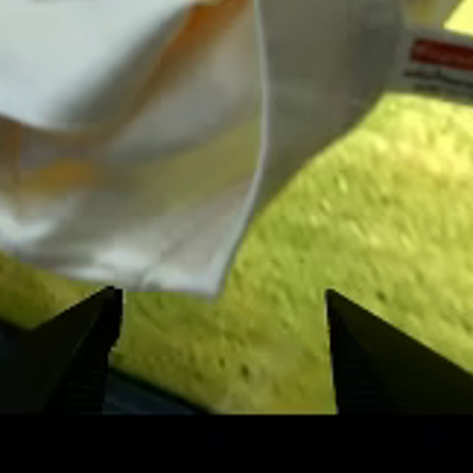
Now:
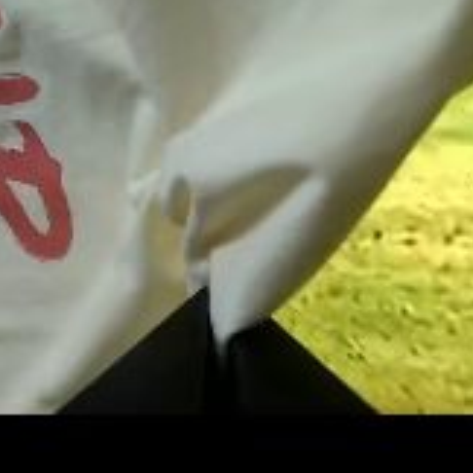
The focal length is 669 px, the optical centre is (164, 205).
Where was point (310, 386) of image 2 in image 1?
on the gripper
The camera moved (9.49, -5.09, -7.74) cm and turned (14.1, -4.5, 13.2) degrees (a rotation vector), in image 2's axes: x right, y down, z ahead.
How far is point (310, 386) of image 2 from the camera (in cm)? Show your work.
Same point in image 1: it moves with the camera, so can't triangulate
Estimated depth ≈ 11.2 cm
